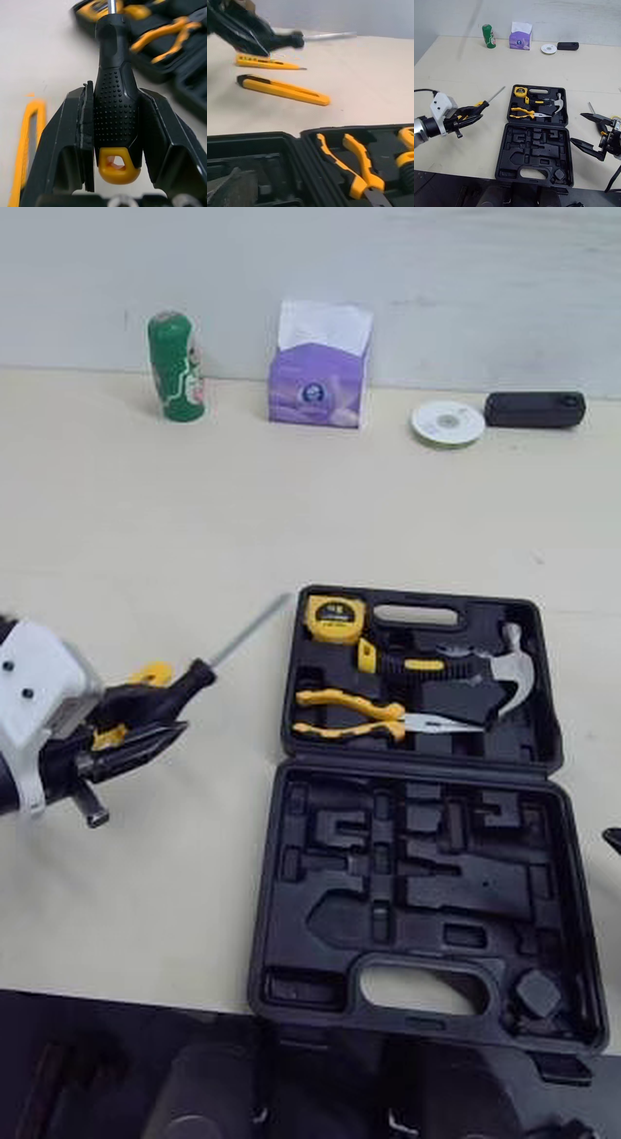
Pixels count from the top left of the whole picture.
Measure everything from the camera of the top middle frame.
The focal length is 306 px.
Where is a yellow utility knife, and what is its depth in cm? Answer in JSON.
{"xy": [282, 89], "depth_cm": 45.8}
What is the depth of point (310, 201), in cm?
25.6
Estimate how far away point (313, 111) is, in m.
0.44
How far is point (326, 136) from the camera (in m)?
0.34
